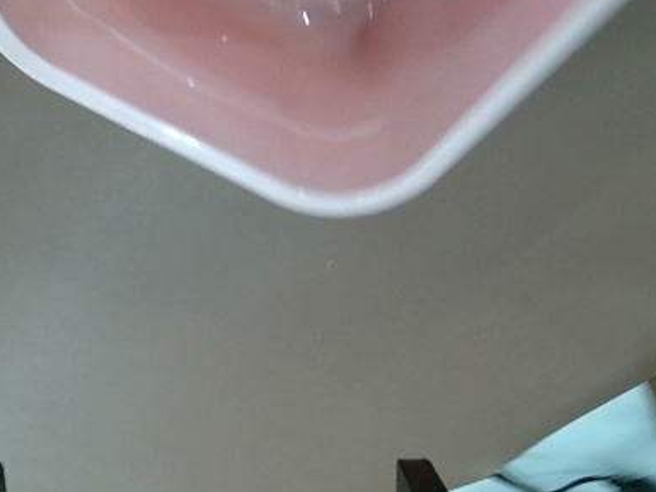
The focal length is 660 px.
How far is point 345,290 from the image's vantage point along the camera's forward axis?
58.5 centimetres

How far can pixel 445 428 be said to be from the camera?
73.7 cm

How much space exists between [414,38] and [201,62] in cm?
14.0

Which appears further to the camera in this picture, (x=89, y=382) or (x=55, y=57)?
(x=89, y=382)

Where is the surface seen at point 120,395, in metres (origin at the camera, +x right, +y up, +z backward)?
(-0.221, -0.160, -0.682)

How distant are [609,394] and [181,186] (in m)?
0.482

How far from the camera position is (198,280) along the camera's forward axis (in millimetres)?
568

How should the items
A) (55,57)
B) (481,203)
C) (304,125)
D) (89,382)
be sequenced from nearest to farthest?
1. (55,57)
2. (304,125)
3. (481,203)
4. (89,382)

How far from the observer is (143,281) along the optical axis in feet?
1.860

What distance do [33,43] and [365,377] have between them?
1.589 feet

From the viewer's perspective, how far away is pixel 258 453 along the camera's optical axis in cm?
76.4

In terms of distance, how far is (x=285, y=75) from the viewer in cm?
38.8

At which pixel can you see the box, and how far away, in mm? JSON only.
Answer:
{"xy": [210, 145], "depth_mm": 311}

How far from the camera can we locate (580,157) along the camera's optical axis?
49.7 centimetres

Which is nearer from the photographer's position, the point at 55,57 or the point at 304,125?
the point at 55,57

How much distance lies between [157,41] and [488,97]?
6.87 inches

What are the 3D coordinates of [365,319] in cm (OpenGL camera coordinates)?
(3.2, -6.6, -61.0)

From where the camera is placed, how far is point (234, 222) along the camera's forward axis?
20.69 inches
